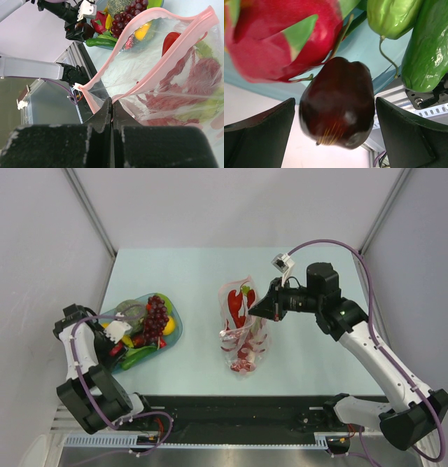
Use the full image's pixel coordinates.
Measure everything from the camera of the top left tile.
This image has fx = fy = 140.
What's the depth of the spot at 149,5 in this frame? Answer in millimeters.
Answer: That's 423 millimeters.
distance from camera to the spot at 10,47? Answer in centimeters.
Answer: 67.8 centimeters, roughly.
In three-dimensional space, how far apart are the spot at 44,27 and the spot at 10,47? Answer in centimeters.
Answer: About 19.5 centimeters, straight-line.
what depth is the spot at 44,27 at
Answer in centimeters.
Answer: It's 67.3 centimeters away.
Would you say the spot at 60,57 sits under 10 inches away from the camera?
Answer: No.
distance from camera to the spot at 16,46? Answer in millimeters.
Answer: It's 687 millimeters away.
